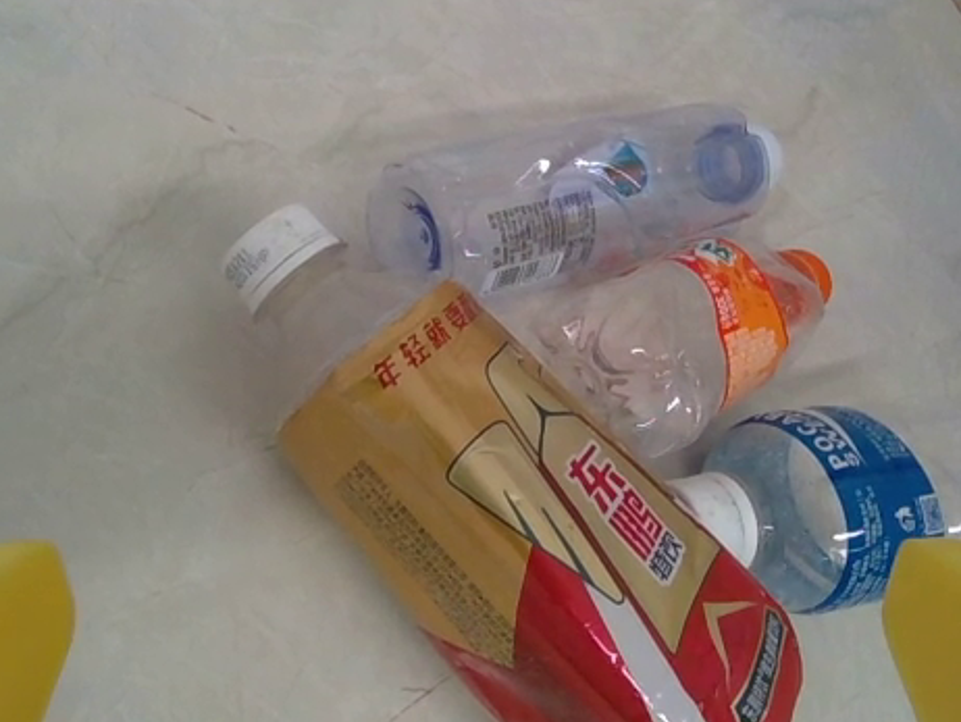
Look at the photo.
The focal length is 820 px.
Do we move right or left to line up with the blue cap?
right
Would the blue cap remain out ahead of the end effector after it moves 600 millimeters forward? True or false?
false
